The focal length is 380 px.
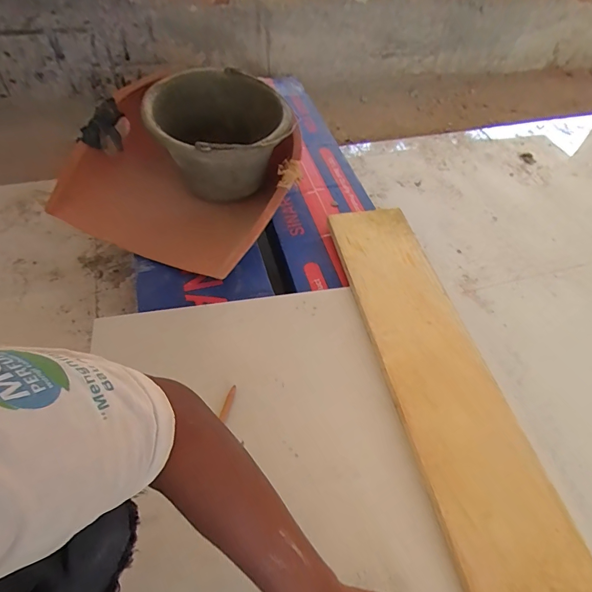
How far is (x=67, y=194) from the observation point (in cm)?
70.0

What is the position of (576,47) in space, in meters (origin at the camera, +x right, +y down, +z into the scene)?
(1.119, -0.990, 1.510)

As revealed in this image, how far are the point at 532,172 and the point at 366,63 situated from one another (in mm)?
670

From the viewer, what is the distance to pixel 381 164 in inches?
43.56

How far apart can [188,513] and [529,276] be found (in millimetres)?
897

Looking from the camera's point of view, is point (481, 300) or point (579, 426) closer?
point (579, 426)

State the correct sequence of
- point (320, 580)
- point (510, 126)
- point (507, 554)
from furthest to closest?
point (510, 126) > point (507, 554) > point (320, 580)

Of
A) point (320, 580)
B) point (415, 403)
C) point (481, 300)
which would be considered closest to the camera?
point (320, 580)

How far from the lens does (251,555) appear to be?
0.29 m

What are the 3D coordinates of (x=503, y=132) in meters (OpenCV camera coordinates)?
(0.693, -0.544, 1.261)

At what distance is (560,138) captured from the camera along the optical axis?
4.155ft

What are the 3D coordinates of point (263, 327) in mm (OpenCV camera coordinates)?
(-51, 50, 597)

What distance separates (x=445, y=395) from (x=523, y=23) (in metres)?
1.57

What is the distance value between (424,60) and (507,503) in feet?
4.77

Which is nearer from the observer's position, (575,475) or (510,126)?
(575,475)

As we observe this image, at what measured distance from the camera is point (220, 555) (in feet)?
1.30

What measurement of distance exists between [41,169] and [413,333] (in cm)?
113.6

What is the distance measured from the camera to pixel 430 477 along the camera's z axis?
45.5 centimetres

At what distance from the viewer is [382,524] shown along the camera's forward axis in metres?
0.43

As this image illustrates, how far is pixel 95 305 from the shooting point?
0.79 m

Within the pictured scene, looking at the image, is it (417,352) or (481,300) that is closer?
(417,352)

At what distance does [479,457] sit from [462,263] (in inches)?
20.81

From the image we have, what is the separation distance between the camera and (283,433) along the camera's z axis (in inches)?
19.72
